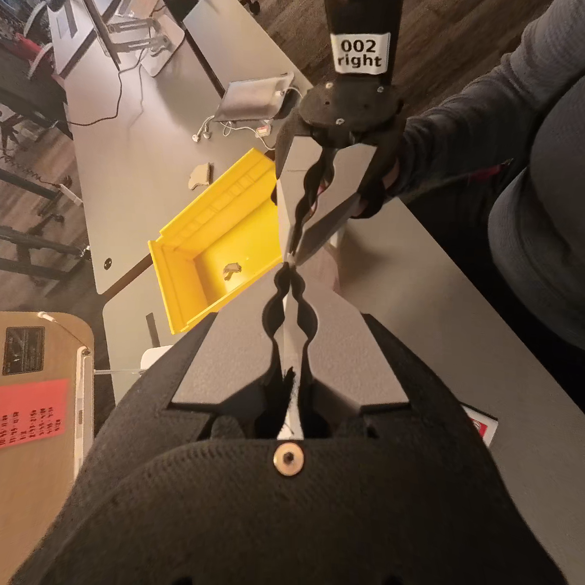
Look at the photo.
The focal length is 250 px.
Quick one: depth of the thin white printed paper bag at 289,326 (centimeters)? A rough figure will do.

14

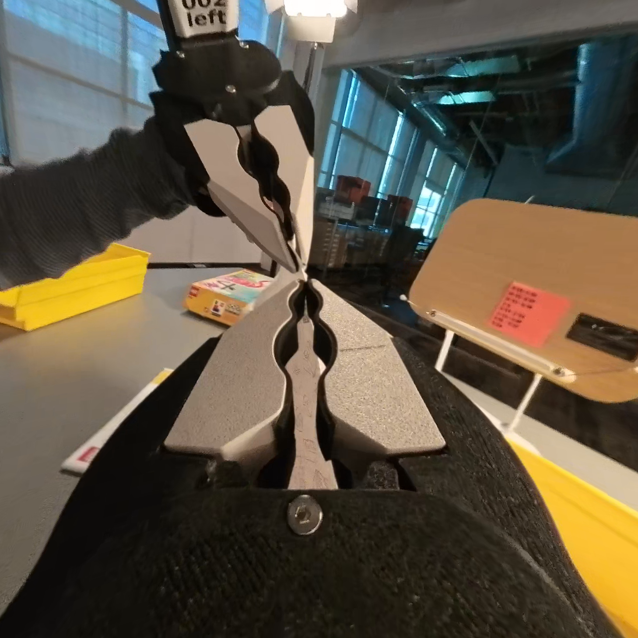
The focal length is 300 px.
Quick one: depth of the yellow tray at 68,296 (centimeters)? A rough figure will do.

52

